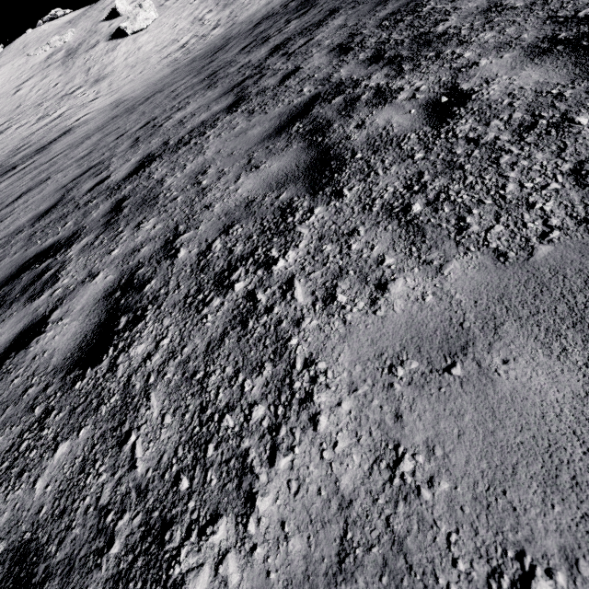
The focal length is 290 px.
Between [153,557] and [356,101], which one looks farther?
[356,101]

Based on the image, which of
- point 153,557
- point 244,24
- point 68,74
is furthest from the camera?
point 68,74

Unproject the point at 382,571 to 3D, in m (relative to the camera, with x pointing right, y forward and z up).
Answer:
(0.25, 0.83, -0.78)

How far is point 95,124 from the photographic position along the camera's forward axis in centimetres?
1385

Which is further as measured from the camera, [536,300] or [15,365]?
[15,365]

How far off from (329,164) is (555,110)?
4.99 ft

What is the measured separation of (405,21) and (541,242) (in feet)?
18.1

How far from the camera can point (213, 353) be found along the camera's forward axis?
1.60 metres

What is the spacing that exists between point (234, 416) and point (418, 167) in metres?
1.96

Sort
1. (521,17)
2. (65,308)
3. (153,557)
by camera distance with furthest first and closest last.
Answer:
(521,17) → (65,308) → (153,557)

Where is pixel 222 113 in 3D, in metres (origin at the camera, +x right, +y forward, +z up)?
(-1.34, 5.47, 3.36)

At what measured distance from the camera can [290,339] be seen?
1476 millimetres

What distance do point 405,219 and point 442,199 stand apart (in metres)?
0.25

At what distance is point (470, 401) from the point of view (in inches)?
40.0

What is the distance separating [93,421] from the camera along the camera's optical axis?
1599 millimetres

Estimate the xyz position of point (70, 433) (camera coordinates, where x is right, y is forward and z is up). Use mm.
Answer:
(-1219, 1603, -754)

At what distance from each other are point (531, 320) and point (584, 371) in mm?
224

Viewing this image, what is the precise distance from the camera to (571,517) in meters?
0.77

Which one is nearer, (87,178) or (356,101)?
(356,101)

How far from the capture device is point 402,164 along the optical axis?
214 cm

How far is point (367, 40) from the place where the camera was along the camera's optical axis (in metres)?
4.92

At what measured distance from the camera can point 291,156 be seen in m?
2.96

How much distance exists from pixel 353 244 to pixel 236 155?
2.52 metres
